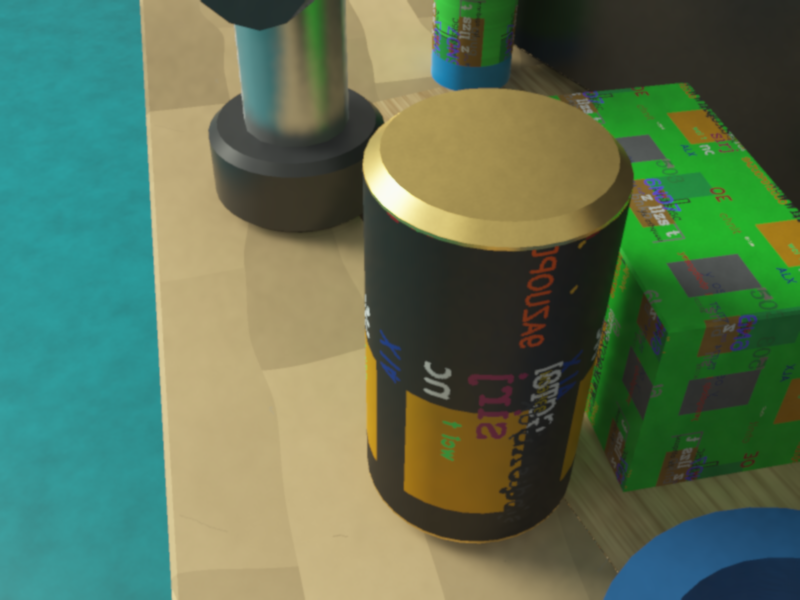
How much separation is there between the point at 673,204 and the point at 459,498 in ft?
0.373

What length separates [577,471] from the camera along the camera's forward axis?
0.311m

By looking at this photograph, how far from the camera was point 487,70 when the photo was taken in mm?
482

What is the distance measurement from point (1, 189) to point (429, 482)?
1583 millimetres

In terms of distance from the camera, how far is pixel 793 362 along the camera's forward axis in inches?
10.89

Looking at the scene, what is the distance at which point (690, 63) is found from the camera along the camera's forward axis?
415mm

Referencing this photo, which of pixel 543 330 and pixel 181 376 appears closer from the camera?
pixel 543 330

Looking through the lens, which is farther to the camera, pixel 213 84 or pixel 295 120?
pixel 213 84

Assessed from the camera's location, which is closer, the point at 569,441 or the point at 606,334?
the point at 569,441

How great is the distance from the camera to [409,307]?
23.1 cm

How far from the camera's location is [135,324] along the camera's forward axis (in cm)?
141.8

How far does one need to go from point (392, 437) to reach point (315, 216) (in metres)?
0.147

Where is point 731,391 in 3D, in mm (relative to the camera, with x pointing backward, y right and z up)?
(-280, 98, -27)

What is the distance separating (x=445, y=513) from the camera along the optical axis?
277 millimetres

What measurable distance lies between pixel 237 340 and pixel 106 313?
3.760ft

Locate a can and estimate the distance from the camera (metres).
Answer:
(485, 304), 0.220 metres

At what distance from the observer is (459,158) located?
0.745 ft

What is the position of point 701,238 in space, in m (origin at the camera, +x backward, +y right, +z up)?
(-0.286, 0.091, 0.018)
